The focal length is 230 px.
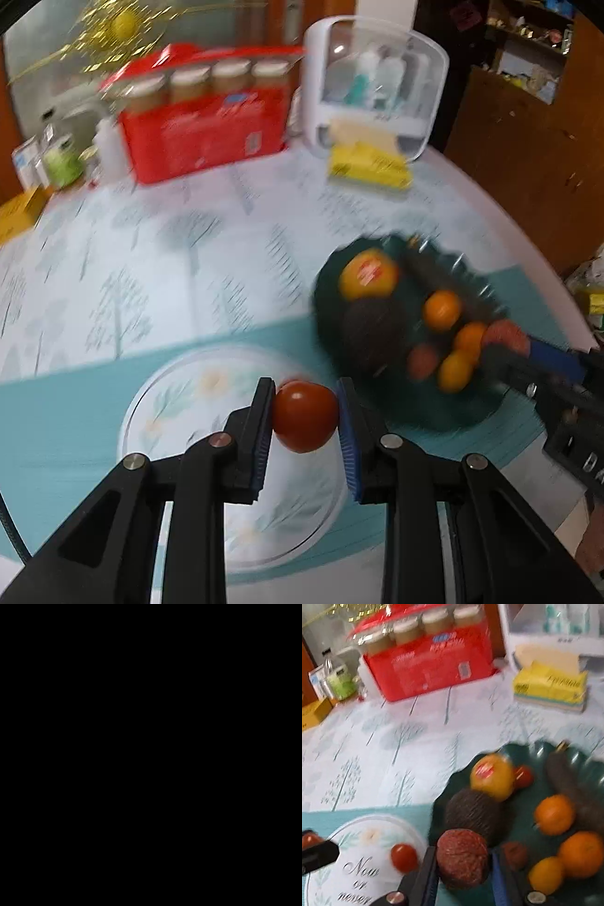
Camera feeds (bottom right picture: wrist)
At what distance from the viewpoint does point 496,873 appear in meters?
0.09

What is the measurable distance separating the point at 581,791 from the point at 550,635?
350 mm

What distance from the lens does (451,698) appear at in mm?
510

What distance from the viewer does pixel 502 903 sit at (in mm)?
70

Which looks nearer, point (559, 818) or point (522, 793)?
point (559, 818)

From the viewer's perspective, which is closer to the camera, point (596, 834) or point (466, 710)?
point (596, 834)

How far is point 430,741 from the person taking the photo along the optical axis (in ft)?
1.34

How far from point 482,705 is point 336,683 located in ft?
1.57

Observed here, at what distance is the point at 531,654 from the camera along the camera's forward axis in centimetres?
40.7

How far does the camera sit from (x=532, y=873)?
180 mm

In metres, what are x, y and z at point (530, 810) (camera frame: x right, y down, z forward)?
(0.090, 0.063, 0.251)

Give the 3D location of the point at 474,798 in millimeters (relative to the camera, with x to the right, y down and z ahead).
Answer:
(20, 41, 216)

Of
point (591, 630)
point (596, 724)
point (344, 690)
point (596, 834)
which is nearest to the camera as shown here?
point (596, 834)

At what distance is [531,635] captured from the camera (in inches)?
16.36

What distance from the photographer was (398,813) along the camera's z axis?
308mm

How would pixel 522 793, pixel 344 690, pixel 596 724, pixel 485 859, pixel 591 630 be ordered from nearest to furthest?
pixel 485 859 < pixel 522 793 < pixel 596 724 < pixel 591 630 < pixel 344 690

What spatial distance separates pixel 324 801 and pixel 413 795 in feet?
0.60

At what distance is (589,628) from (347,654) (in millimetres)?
647

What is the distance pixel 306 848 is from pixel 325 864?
0.02 meters

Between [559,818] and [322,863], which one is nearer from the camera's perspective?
[322,863]

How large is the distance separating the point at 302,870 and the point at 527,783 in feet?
0.81

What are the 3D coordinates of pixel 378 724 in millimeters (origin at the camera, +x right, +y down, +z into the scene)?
(-170, -75, 515)

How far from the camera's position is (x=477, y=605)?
437 mm
